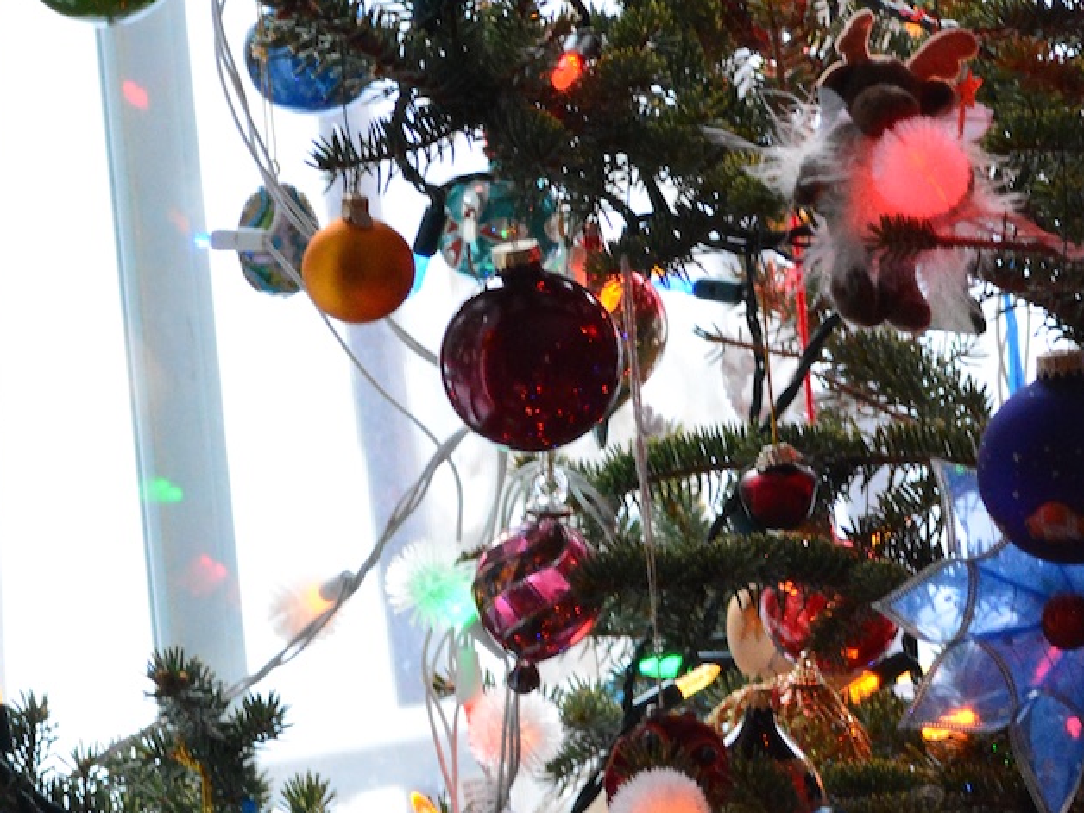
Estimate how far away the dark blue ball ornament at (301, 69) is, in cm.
351.2
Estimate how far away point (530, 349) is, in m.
3.407
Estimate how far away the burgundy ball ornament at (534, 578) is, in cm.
347.1
